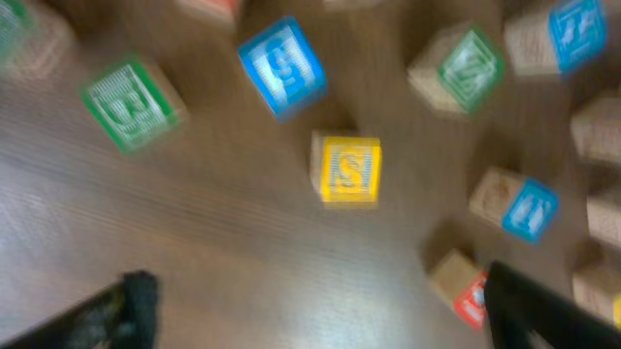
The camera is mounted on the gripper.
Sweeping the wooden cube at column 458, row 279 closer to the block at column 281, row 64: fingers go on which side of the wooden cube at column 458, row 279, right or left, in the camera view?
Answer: right
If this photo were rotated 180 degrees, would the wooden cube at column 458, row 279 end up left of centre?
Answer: yes
